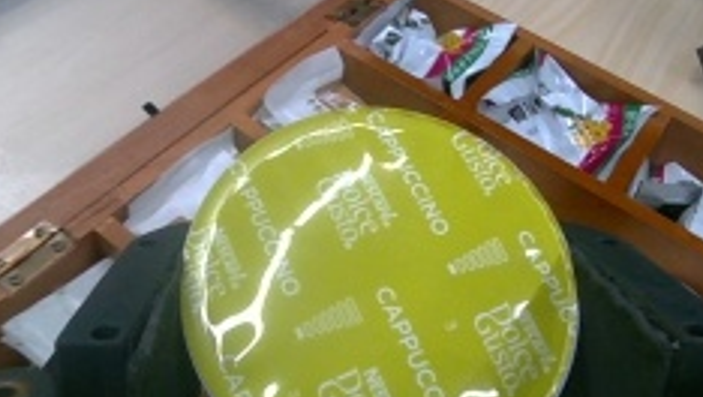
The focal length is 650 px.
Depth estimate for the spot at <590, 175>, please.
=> 247 mm
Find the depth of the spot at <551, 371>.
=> 83 mm
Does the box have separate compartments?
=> Yes, it does.
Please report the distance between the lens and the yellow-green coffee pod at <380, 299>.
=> 85 mm
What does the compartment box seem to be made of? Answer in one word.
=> Wood
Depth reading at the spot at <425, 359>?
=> 82 mm
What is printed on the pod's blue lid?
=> The lid is yellow-green, not blue, and it has "Cappuccino" and "Nescafé Dolce Gusto" printed on it.
